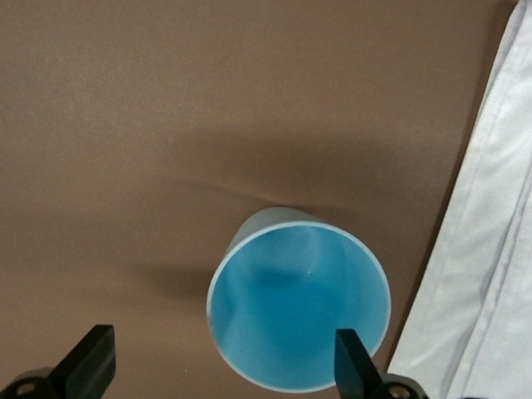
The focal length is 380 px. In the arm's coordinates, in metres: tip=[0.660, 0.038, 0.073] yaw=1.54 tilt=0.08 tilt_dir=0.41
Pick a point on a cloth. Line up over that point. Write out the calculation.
Cloth: at (480, 334)
Going straight down, the gripper lands at: (225, 345)
Error right in the image ≈ 0.164 m
Error up in the image ≈ -0.040 m (measured in the arm's xy plane; from this camera angle, the point appears above the landing spot)
Image right, in the arm's axes = (cos(yaw), sin(yaw)) = (cos(1.54), sin(1.54)) = (0.031, 1.000)
Image up, in the arm's axes = (-sin(yaw), cos(yaw)) = (-1.000, 0.031)
Move = error right * image right + error up * image up = 0.164 * (0.031, 1.000) + (-0.040) * (-1.000, 0.031) = (0.045, 0.163) m
Target = tip + move = (0.660, 0.038) + (0.045, 0.163) = (0.705, 0.201) m
Distance to move = sqrt(0.045^2 + 0.163^2) = 0.169 m
Lined up to begin with (within 0.02 m)? 0.169 >= 0.02, so no
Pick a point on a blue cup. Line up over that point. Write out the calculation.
Blue cup: at (297, 279)
Going straight down, the gripper lands at: (225, 345)
Error right in the image ≈ 0.043 m
Error up in the image ≈ 0.001 m
Image right, in the arm's axes = (cos(yaw), sin(yaw)) = (cos(1.54), sin(1.54)) = (0.031, 1.000)
Image up, in the arm's axes = (-sin(yaw), cos(yaw)) = (-1.000, 0.031)
Move = error right * image right + error up * image up = 0.043 * (0.031, 1.000) + 0.001 * (-1.000, 0.031) = (0.000, 0.043) m
Target = tip + move = (0.660, 0.038) + (0.000, 0.043) = (0.660, 0.081) m
Distance to move = sqrt(0.000^2 + 0.043^2) = 0.043 m
Lined up to begin with (within 0.02 m)? 0.043 >= 0.02, so no
